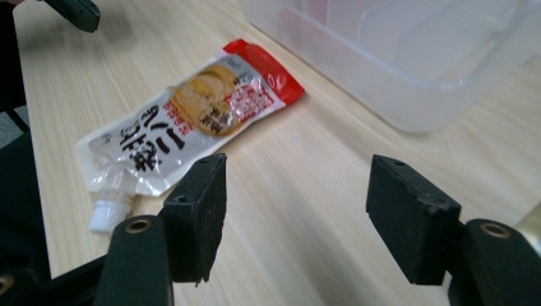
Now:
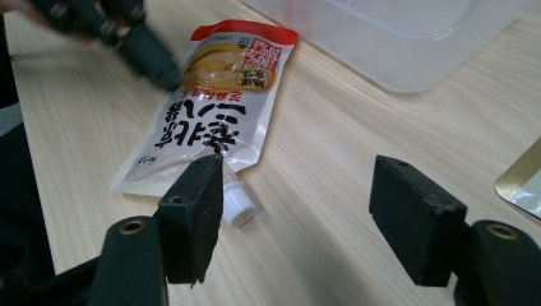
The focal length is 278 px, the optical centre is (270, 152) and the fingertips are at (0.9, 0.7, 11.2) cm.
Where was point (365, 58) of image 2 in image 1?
[374, 95]
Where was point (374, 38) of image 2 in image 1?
[383, 79]
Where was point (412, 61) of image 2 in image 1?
[422, 106]
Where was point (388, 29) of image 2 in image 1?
[397, 74]
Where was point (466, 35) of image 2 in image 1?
[479, 81]
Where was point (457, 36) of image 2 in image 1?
[469, 86]
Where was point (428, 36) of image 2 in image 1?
[437, 84]
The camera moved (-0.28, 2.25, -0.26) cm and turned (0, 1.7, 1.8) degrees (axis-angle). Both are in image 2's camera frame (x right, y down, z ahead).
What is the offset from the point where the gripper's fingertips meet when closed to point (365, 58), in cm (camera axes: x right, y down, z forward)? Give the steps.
Match in image 1: (374, 95)
Lens distortion: small
Corrected for the turn = (374, 95) rotated by (0, -1.7, -1.8) degrees = (363, 93)
Shift in y = 93 - 58 = 35 px
Pixels from centre = 93 - 152 = -59 px
Depth = (focal length × move down - pixels from centre × move ahead) / shift = (278 × 2.25 - (-59) × (-0.26)) / 35 = (625.5 - 15.34) / 35 = 610.16 / 35 = 17.4 cm
Right of the camera = (x - centre x) × depth / focal length = (365 - 270) × 17.4 / 278 = 5.9 cm
Down from the camera = (y - centre y) × depth / focal length = (58 - 152) × 17.4 / 278 = -5.9 cm
From the fingertips = (right, down, depth) - fingertips = (5.9, -5.9, 17.4) - (0.9, 0.7, 11.2) = (5.0, -6.6, 6.2) cm
Would closing now pinch that exact spot? no
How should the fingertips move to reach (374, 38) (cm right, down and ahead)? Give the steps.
Match in image 1: (383, 79)
Lens distortion: small
Corrected for the turn = (383, 79) rotated by (0, -1.7, -1.8) degrees = (371, 76)
Shift in y = 76 - 38 = 38 px
Pixels from centre = 76 - 152 = -76 px
Depth = (focal length × move down - pixels from centre × move ahead) / shift = (278 × 2.25 - (-76) × (-0.26)) / 38 = (625.5 - 19.76) / 38 = 605.74 / 38 = 15.9 cm
Right of the camera = (x - centre x) × depth / focal length = (374 - 270) × 15.9 / 278 = 5.9 cm
Down from the camera = (y - centre y) × depth / focal length = (38 - 152) × 15.9 / 278 = -6.5 cm
From the fingertips = (right, down, depth) - fingertips = (5.9, -6.5, 15.9) - (0.9, 0.7, 11.2) = (5.0, -7.2, 4.7) cm
Would closing now pinch that exact spot? no
